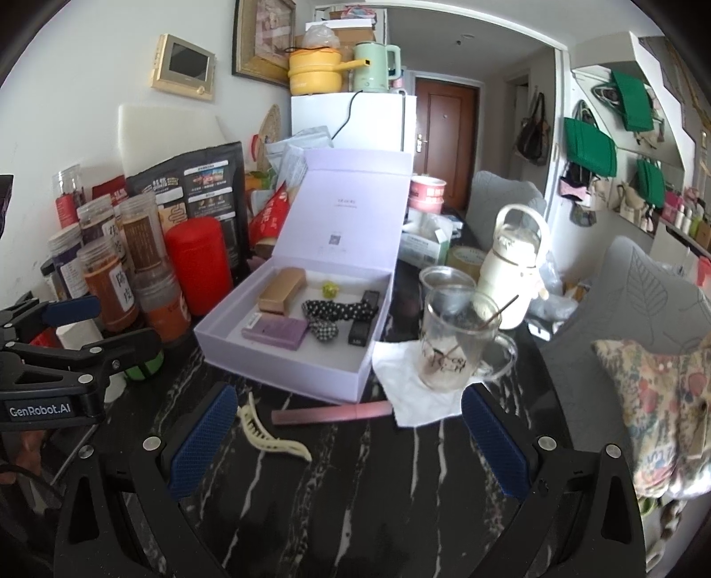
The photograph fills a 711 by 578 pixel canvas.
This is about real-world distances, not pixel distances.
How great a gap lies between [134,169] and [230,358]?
444 mm

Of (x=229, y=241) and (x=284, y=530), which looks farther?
(x=229, y=241)

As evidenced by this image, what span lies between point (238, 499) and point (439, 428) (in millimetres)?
224

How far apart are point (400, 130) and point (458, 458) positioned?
1094 millimetres

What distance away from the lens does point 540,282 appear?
353 mm

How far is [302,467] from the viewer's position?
23.4 centimetres

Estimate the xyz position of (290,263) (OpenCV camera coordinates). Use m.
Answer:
(-0.106, -0.072, 0.481)

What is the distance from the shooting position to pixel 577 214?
138.9 cm

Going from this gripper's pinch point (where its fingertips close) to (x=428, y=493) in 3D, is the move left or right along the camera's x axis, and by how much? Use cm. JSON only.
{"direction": "right", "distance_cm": 7.4}

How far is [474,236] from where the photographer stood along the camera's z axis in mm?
782

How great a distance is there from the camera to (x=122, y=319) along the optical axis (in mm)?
268

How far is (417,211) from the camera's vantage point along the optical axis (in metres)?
0.559

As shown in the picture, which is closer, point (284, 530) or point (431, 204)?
point (284, 530)

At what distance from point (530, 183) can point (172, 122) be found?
3.186ft

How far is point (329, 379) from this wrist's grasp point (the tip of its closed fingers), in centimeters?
15.8

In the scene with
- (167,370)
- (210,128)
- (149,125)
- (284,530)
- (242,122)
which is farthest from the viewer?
(242,122)

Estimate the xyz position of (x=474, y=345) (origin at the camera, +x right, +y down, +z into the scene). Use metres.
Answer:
(0.123, 0.041, 0.249)

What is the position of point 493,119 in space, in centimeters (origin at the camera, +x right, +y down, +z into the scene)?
(176.0, -224.4, 243.6)

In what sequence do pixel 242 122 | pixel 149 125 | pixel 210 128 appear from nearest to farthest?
pixel 149 125
pixel 210 128
pixel 242 122

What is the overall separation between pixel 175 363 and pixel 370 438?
0.293 m

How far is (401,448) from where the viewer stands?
25.3 centimetres

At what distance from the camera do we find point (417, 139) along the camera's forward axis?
10.845 ft

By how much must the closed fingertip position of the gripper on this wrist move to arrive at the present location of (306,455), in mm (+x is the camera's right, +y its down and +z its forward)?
(-43, 109, 104)

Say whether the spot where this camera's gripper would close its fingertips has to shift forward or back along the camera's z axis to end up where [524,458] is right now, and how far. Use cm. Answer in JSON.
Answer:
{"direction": "back", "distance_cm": 7.0}

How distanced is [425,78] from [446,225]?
3.755m

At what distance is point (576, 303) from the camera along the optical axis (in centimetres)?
134.6

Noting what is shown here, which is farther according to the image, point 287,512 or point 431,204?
point 431,204
